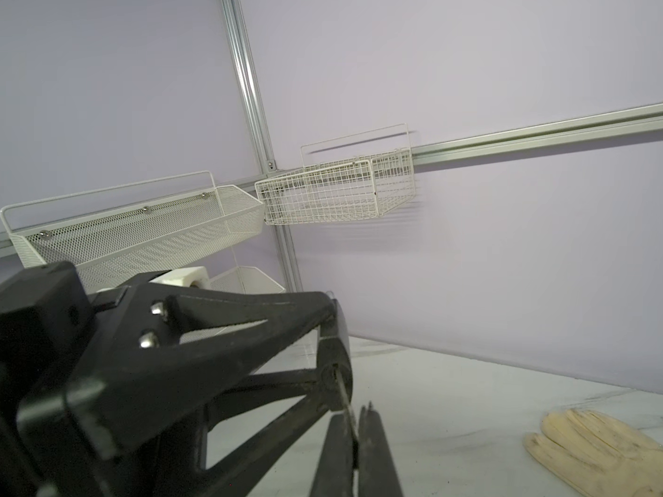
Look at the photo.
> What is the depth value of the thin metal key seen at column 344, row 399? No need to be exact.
0.12 m
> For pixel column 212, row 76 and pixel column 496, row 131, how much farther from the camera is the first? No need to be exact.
0.23 m
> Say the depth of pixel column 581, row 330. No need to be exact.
0.51 m
